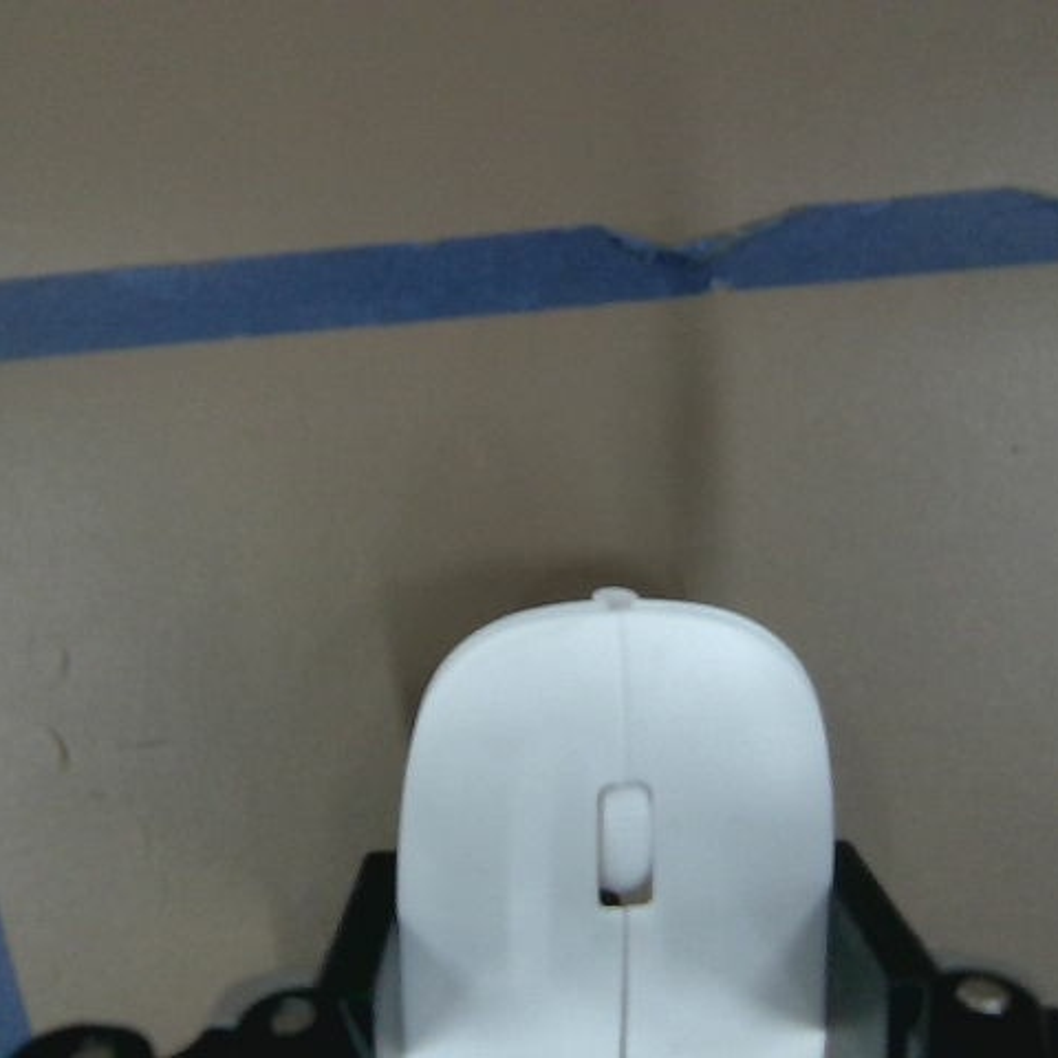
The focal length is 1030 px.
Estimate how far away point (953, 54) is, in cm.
12.8
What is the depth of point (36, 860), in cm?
15.4
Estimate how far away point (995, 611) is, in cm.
15.2
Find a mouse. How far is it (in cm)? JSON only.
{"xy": [616, 827], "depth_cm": 13.6}
